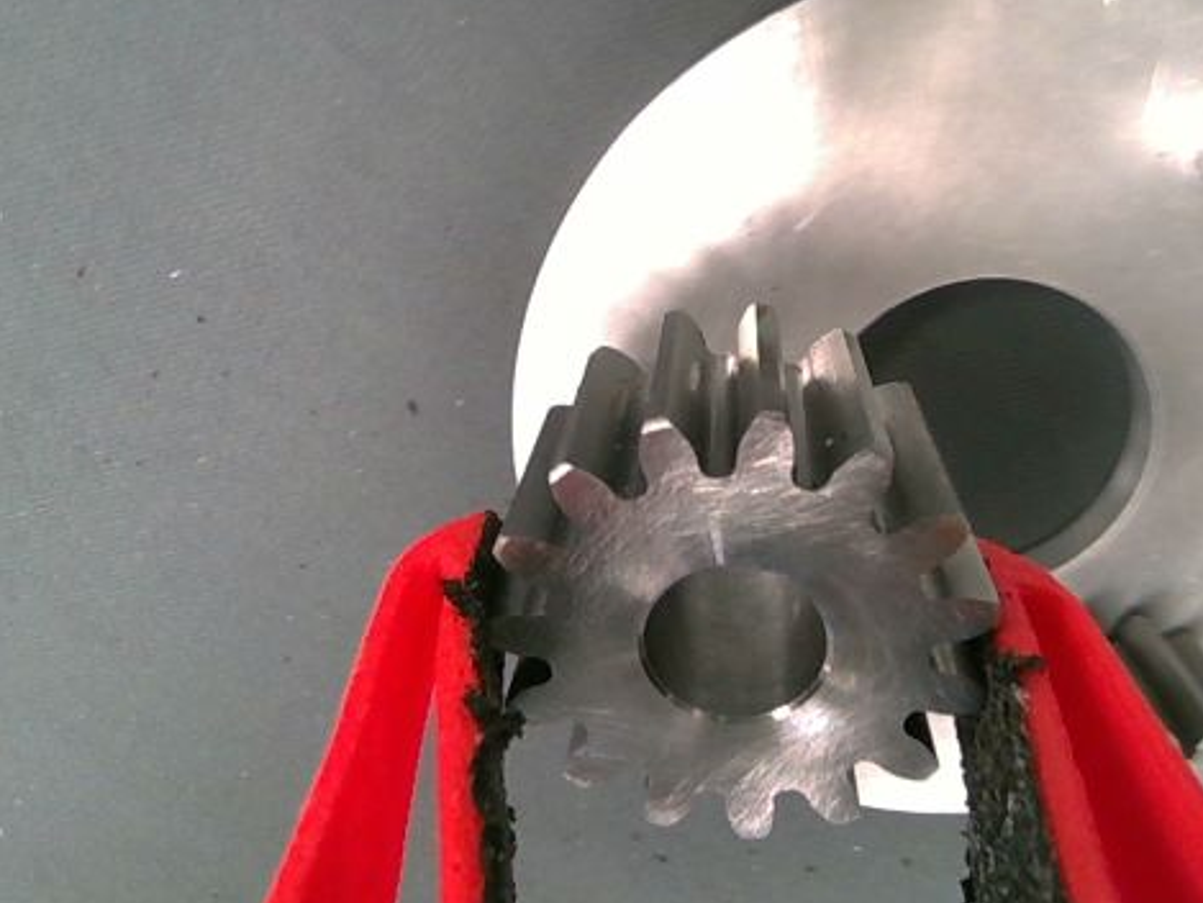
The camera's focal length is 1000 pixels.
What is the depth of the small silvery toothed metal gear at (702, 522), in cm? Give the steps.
Real size ≈ 4.6 cm
Edge pixels: (632, 359), (829, 819)
Apparent size = √((829 - 632)² + (819 - 359)²) = 500 px
Depth = focal length × real size / apparent size = 1000 × 4.6 / 500 = 9.2 cm
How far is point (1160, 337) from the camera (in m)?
0.137
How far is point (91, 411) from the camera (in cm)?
15.6
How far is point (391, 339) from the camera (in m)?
0.150
